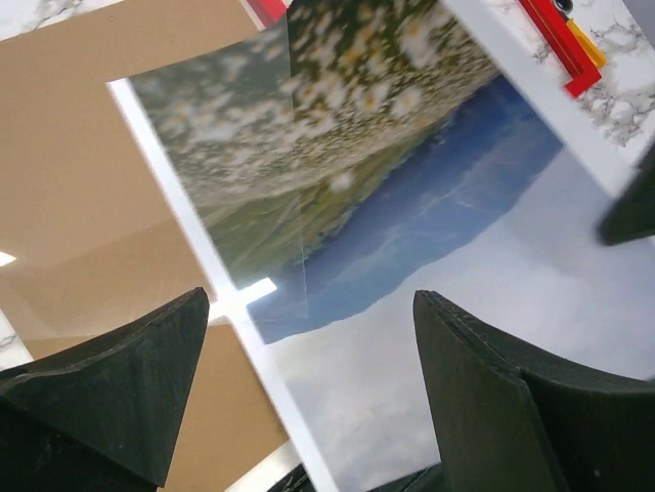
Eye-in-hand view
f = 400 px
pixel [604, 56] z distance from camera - 50.6 cm
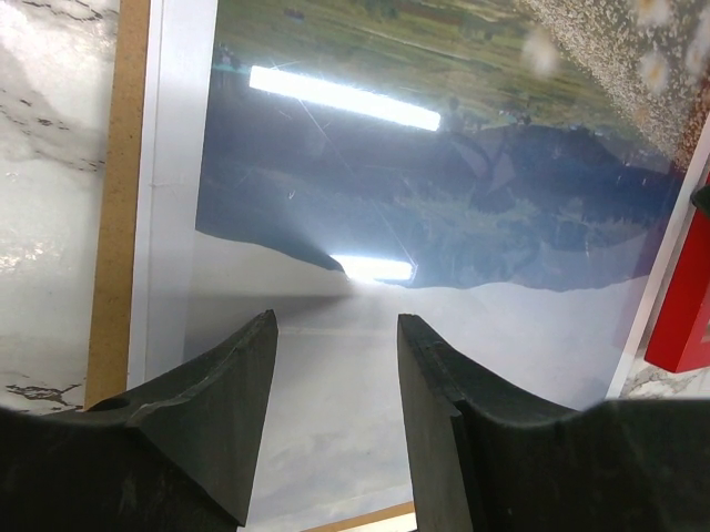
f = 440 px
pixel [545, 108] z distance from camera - 18.4 cm
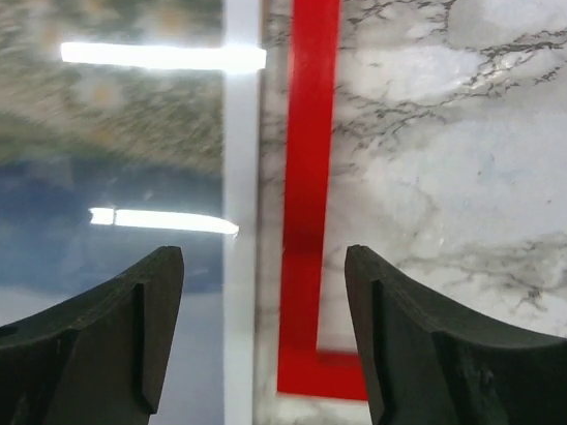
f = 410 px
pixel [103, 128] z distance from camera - 20.0 cm
